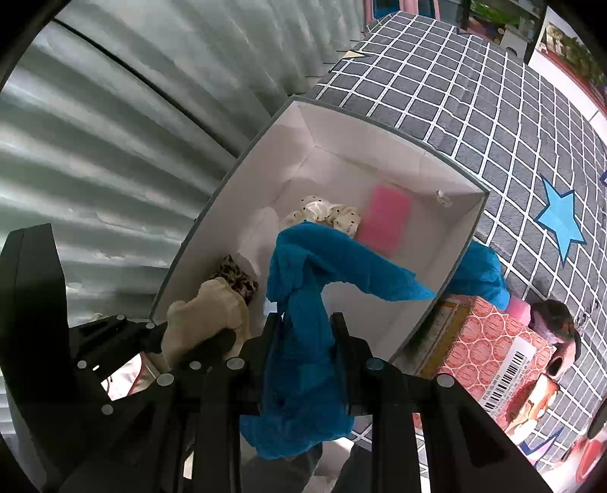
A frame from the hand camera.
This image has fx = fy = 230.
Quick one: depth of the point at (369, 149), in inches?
around 8.5 inches
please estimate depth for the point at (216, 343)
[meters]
around 0.140 meters
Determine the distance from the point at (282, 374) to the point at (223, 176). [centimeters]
around 97.0 centimeters
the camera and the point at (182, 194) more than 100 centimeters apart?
no
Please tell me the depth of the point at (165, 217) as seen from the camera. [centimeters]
around 78.0 centimeters
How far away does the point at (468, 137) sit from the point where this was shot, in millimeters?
around 228 millimeters
